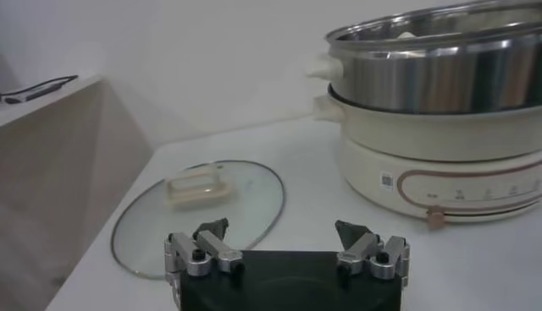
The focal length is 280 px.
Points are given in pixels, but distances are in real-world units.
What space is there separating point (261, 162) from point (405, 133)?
31.0cm

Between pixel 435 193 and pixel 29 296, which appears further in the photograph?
pixel 29 296

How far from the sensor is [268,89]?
0.696 meters

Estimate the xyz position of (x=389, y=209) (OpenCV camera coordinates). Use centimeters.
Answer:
(16.1, 7.2, 38.1)

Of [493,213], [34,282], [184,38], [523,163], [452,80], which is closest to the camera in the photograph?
[452,80]

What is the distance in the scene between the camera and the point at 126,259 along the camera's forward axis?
38.7 cm

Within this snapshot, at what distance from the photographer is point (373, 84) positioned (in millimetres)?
296

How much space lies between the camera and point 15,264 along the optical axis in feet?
3.178

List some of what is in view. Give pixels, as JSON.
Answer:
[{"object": "glass lid", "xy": [204, 207]}]

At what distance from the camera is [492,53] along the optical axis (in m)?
0.226

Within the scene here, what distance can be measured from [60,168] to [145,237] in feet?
1.829

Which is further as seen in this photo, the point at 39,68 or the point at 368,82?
the point at 39,68

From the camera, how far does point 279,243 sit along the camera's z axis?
369 millimetres

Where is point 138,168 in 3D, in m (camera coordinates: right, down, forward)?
(-0.382, 0.035, 0.794)

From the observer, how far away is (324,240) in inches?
14.12

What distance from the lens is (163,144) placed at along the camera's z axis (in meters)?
0.742

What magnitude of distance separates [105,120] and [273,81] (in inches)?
17.72

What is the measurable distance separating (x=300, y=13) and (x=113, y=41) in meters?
0.431
